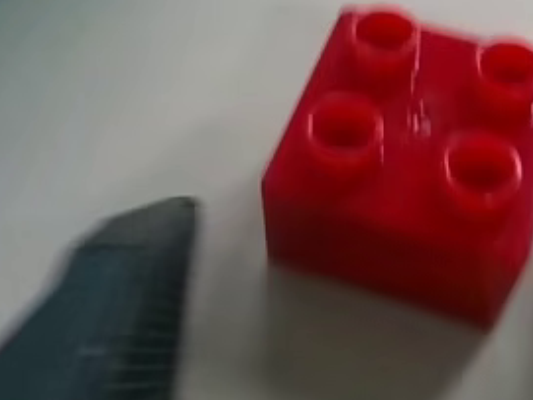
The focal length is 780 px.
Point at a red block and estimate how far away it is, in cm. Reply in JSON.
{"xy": [408, 172], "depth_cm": 9.4}
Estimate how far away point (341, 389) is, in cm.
10.1
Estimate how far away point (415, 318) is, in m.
0.105
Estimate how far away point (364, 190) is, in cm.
9.2
